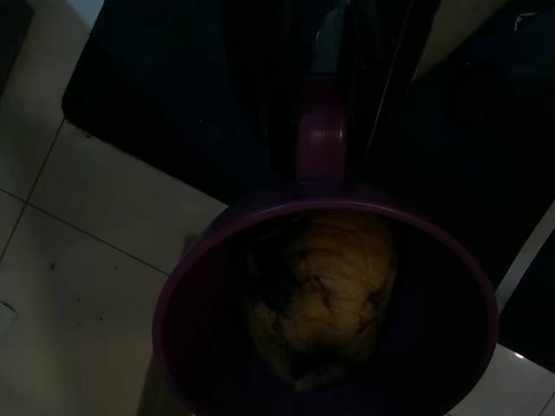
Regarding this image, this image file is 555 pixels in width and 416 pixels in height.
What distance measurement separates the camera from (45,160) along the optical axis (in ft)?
1.894

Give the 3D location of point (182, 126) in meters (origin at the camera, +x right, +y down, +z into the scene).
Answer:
(-0.160, -0.146, 0.578)

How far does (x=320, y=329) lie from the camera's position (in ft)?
0.391

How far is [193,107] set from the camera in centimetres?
57.4

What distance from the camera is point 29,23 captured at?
1.786 ft

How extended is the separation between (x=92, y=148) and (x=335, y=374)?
23.04 inches

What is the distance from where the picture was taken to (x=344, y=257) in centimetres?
11.3

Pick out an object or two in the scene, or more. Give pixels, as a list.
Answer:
- purple mug (259, 208)

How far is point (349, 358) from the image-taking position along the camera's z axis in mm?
123

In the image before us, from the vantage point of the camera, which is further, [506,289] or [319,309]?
[506,289]

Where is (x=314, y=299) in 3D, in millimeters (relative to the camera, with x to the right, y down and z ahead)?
(12, 29, 117)

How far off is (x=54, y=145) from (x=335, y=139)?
635mm

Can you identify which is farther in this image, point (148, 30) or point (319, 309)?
point (148, 30)

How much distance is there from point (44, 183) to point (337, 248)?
0.633 meters

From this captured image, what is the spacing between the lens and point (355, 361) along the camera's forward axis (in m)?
0.124

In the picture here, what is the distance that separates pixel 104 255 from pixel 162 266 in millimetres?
104

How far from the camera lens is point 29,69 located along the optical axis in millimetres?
554

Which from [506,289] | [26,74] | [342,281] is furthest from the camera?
[506,289]
